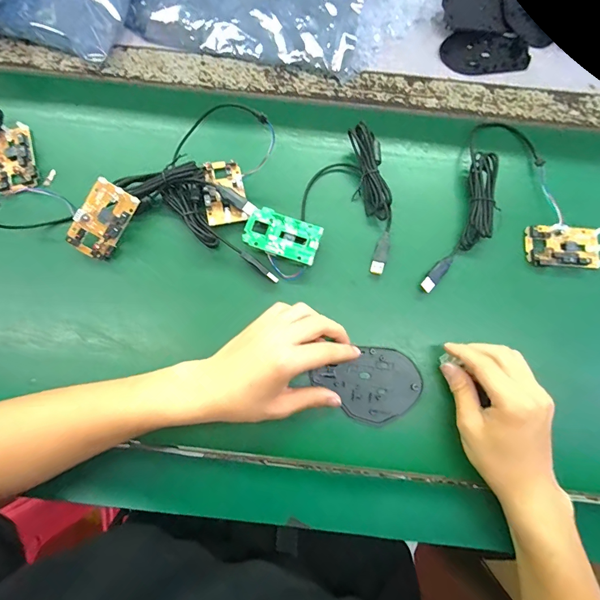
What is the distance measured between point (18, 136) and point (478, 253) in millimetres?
543

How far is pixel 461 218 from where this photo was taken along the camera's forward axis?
0.389m

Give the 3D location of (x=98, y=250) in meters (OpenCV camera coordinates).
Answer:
(-0.213, -0.052, 0.368)

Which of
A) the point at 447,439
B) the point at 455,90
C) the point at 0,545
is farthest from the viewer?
the point at 455,90

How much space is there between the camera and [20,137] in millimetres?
404

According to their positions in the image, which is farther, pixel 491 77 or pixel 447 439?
pixel 491 77

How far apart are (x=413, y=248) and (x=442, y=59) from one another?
26.6cm

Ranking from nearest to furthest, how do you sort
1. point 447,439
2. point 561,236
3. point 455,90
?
point 447,439 < point 561,236 < point 455,90

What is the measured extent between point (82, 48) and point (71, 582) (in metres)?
0.540

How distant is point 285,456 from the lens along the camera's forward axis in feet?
1.128

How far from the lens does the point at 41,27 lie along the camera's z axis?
0.424 meters

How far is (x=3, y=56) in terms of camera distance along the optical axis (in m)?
0.434

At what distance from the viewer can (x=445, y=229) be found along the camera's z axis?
388mm

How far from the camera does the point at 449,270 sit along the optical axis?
1.246 ft

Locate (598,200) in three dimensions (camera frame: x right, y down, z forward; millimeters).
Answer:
(354, -118, 413)

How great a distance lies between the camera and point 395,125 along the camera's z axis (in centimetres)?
41.6

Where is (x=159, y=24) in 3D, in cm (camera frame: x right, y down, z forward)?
(-17.8, -34.8, 44.0)

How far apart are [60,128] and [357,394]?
1.504 feet

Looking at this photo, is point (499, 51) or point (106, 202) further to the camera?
point (499, 51)

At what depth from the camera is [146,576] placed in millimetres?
289

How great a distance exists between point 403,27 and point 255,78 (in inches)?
8.00

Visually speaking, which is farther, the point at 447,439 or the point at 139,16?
the point at 139,16

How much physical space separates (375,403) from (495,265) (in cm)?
20.3
